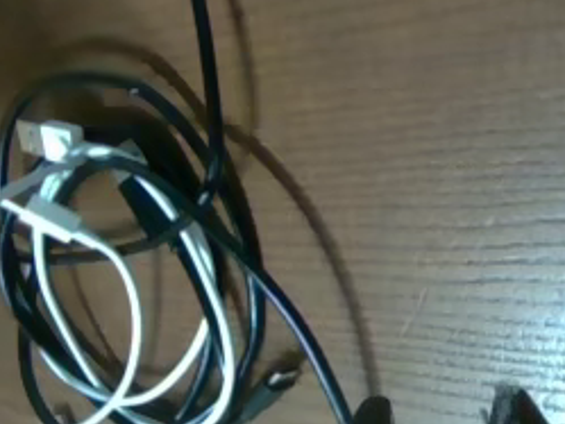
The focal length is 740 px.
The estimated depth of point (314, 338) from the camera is 234 millimetres.
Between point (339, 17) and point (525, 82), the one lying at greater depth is point (339, 17).
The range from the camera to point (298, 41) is 218 millimetres.
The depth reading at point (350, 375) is 230 millimetres.
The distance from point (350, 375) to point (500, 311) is 57 millimetres.
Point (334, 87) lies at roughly 213 millimetres from the camera.
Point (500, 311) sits 194 millimetres from the camera.
